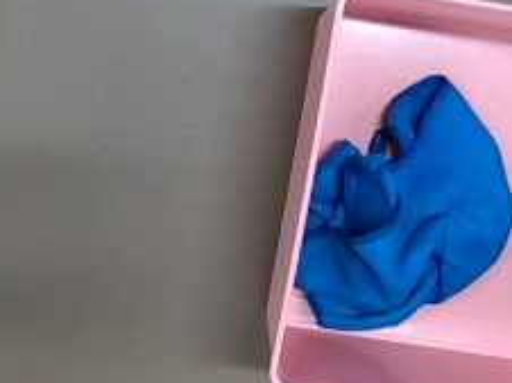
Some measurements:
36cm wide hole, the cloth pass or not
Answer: yes
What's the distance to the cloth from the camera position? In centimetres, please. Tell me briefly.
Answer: 58cm, roughly.
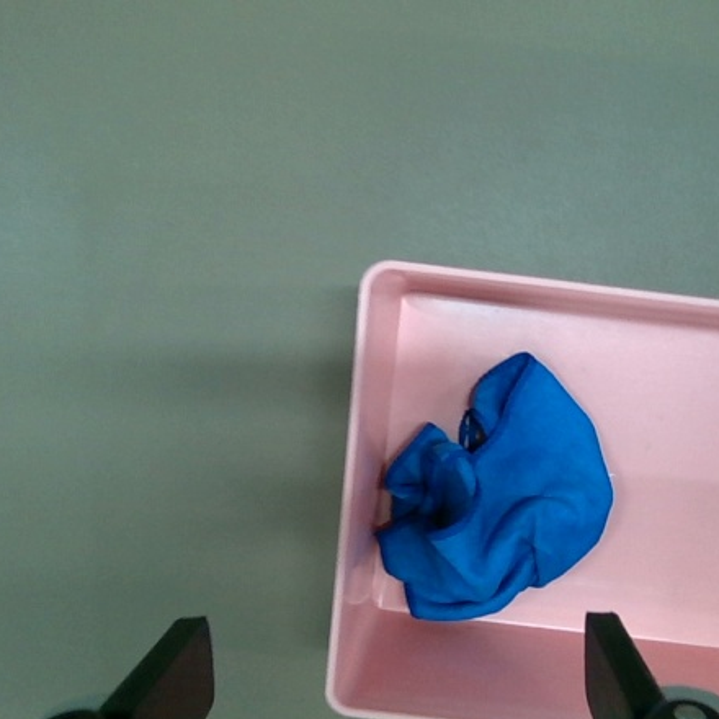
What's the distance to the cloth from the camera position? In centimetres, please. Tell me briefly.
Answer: 39cm, roughly.
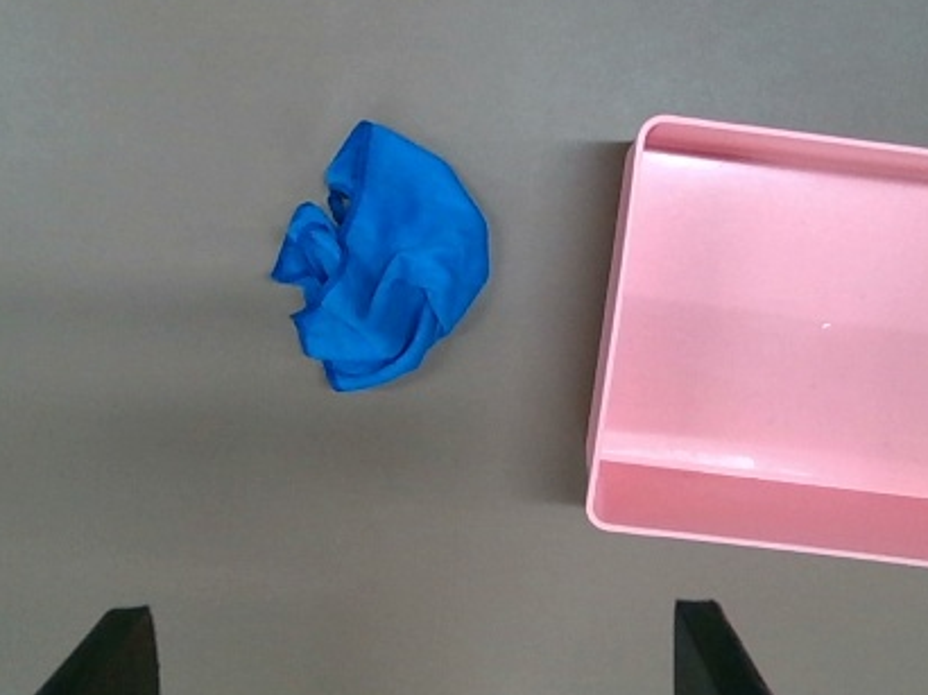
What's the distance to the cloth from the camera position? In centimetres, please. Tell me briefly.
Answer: 57cm, roughly.
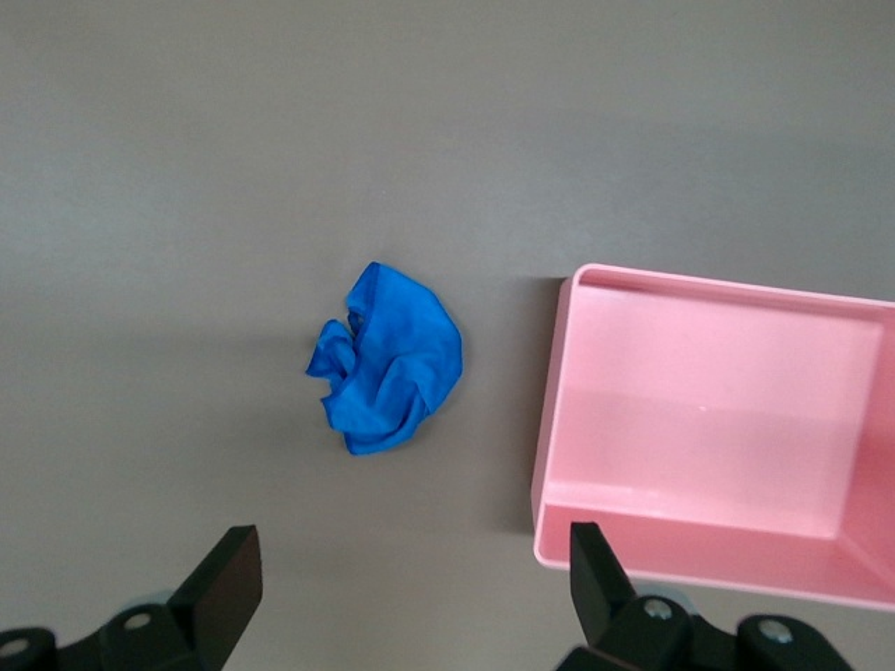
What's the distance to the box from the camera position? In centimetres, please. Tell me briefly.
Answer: 51cm, roughly.
